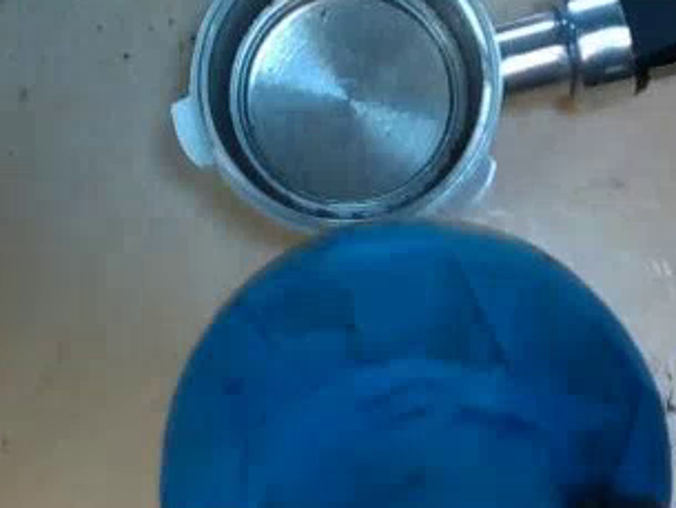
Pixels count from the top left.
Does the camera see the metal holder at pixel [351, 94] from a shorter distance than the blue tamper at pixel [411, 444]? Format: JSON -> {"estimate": false}
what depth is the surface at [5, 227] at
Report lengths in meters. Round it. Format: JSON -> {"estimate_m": 0.29}
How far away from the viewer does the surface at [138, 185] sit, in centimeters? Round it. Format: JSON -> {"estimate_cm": 29}
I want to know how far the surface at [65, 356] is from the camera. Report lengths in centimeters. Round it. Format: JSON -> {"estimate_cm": 29}
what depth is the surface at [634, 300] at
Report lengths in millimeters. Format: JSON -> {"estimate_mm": 298}
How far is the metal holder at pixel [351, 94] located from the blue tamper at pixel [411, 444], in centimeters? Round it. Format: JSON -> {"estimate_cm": 18}
